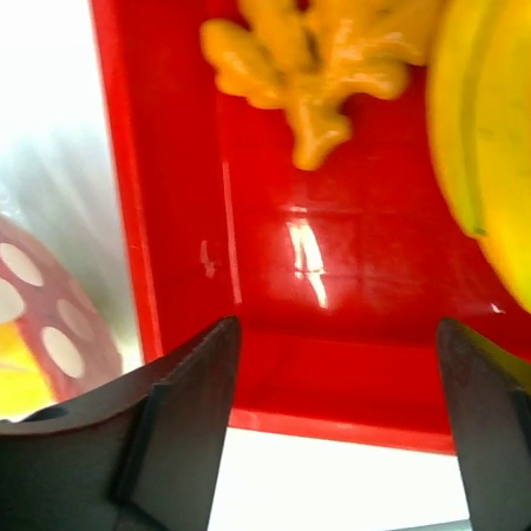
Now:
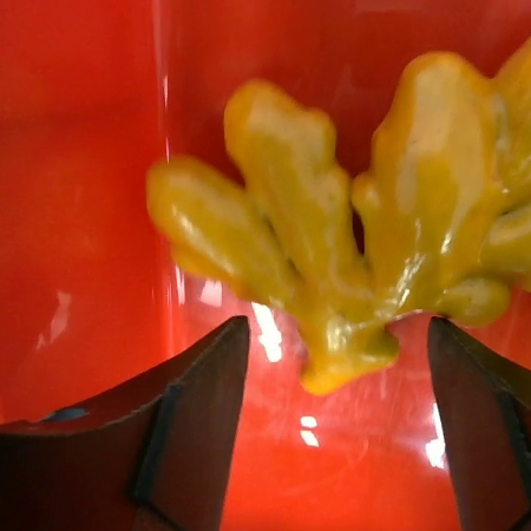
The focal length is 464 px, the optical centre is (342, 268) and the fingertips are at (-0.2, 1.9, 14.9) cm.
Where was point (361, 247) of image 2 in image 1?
[314, 53]
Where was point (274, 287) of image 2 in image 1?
[271, 90]
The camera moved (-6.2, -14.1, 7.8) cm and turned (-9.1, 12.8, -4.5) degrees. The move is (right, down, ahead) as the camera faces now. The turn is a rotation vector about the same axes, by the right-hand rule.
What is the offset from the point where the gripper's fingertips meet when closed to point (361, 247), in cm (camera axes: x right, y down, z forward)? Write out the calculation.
In image 1: (314, 53)
Lens distortion: small
Corrected for the turn = (314, 53) rotated by (9.1, -12.8, 4.5) degrees = (221, -61)
Disparity in y = -61 − 247 = -308 px
Pixels from centre = -61 − 268 = -329 px
Depth = (focal length × move down − pixels from centre × move ahead) / disparity = (464 × (-14.1) − (-329) × 7.8) / (-308) = (-6542.4 − (-2566.2)) / (-308) = -3976.2 / (-308) = 12.9 cm
Right of the camera = (x − centre x) × depth / focal length = (361 − 342) × 12.9 / 464 = 0.5 cm
Down from the camera = (y − centre y) × depth / focal length = (247 − 268) × 12.9 / 464 = -0.6 cm
From the fingertips = (right, down, depth) − fingertips = (0.5, -0.6, 12.9) − (-0.2, 1.9, 14.9) = (0.7, -2.5, -2.0) cm
If I closed now, would that point be between the fingertips? no
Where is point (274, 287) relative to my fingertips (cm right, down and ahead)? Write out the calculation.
In image 1: (271, 90)
Lens distortion: small
Corrected for the turn = (271, 90) rotated by (9.1, -12.8, 4.5) degrees = (168, -26)
Disparity in y = -26 − 287 = -313 px
Pixels from centre = -26 − 268 = -294 px
Depth = (focal length × move down − pixels from centre × move ahead) / disparity = (464 × (-14.1) − (-294) × 7.8) / (-313) = (-6542.4 − (-2293.2)) / (-313) = -4249.2 / (-313) = 13.6 cm
Right of the camera = (x − centre x) × depth / focal length = (274 − 342) × 13.6 / 464 = -2.0 cm
Down from the camera = (y − centre y) × depth / focal length = (287 − 268) × 13.6 / 464 = 0.6 cm
From the fingertips = (right, down, depth) − fingertips = (-2.0, 0.6, 13.6) − (-0.2, 1.9, 14.9) = (-1.8, -1.3, -1.3) cm
If I closed now, would that point be between the fingertips? no
